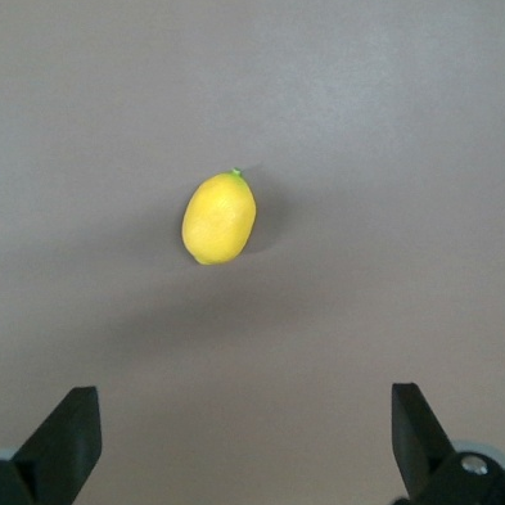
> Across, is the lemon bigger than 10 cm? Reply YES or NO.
NO.
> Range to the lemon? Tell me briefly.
About 43.7 cm from the camera.
